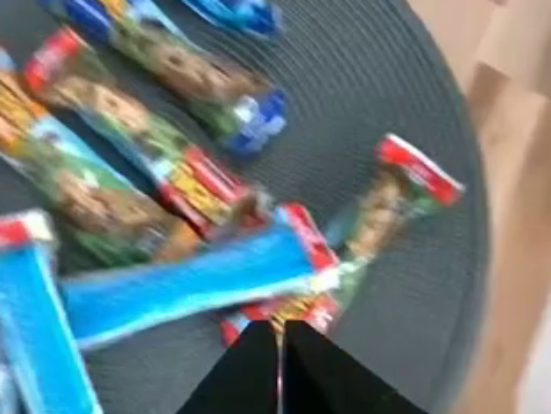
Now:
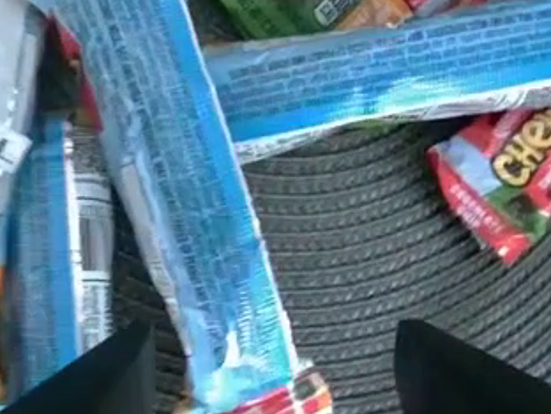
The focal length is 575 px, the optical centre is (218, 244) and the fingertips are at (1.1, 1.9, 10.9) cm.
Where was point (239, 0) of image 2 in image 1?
[92, 243]
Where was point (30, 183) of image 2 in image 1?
out of view
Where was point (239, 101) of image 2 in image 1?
[89, 313]
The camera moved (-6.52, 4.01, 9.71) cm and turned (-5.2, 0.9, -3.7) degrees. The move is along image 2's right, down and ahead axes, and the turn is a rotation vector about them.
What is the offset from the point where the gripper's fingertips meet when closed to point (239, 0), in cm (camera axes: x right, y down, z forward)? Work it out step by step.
In image 1: (92, 243)
Lens distortion: small
Without the rotation = (92, 243) rotated by (5.2, -0.9, 3.7) degrees = (84, 182)
Disparity in y = 182 - 0 = 182 px
Pixels from centre = 182 - 244 = -62 px
Depth = (focal length * move down - pixels from centre * move ahead) / disparity = (575 * 4.01 - (-62) * 9.71) / 182 = (2305.75 - (-602.02)) / 182 = 2907.77 / 182 = 16.0 cm
Right of the camera = (x - centre x) * depth / focal length = (239 - 218) * 16.0 / 575 = 0.6 cm
Down from the camera = (y - centre y) * depth / focal length = (0 - 244) * 16.0 / 575 = -6.8 cm
From the fingertips = (right, down, depth) - fingertips = (0.6, -6.8, 16.0) - (1.1, 1.9, 10.9) = (-0.5, -8.7, 5.1) cm
Is that point where the fingertips would close? no
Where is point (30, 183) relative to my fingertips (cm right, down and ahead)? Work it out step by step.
In image 1: out of view, so can't triangulate
Depth: about 13.4 cm
Right of the camera = (x - centre x) * depth / focal length = (30 - 218) * 13.4 / 575 = -4.4 cm
Down from the camera = (y - centre y) * depth / focal length = (183 - 244) * 13.4 / 575 = -1.4 cm
From the fingertips = (right, down, depth) - fingertips = (-4.4, -1.4, 13.4) - (1.1, 1.9, 10.9) = (-5.5, -3.3, 2.5) cm
Is that point where the fingertips would close? no
